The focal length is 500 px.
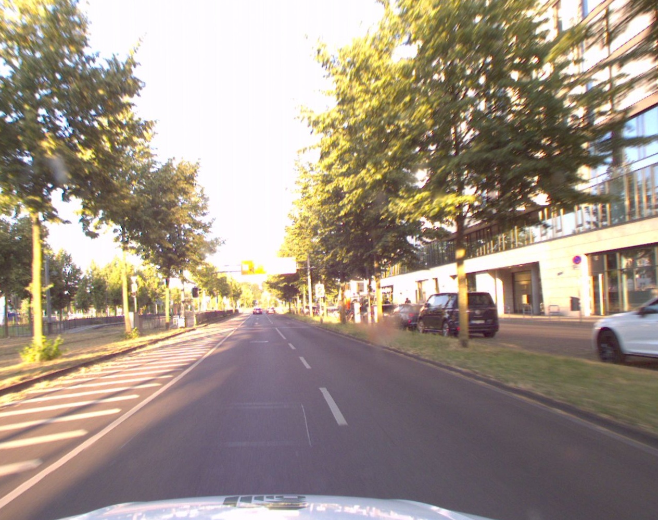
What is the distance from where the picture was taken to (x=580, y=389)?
769 cm

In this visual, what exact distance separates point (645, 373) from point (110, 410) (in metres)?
8.59

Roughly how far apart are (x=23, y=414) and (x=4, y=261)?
28.6m

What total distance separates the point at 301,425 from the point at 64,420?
329 centimetres

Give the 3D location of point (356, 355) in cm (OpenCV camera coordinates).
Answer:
(70, 282, 1512)

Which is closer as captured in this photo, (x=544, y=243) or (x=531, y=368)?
(x=531, y=368)

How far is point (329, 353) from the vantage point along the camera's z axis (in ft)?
51.4

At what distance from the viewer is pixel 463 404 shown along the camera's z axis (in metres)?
7.65

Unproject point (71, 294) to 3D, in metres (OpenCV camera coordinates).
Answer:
(-38.29, 4.85, 69.80)

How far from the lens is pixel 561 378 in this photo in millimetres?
8700

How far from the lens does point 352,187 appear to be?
14300 millimetres

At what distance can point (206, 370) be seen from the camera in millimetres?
11901

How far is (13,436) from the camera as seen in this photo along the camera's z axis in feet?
17.9

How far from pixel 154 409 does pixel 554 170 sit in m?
11.3

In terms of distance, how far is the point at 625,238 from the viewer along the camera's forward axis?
92.5 ft

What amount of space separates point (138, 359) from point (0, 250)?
2264 centimetres

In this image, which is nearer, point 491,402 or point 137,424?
point 137,424

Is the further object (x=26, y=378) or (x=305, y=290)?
(x=305, y=290)

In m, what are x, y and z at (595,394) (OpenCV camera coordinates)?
(3.47, 1.79, 7.19)

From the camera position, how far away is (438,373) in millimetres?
10760

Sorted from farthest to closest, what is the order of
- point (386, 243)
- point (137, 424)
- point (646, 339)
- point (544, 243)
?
point (544, 243), point (386, 243), point (646, 339), point (137, 424)

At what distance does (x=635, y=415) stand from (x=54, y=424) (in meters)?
7.07

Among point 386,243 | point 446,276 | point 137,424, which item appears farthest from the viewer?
point 446,276
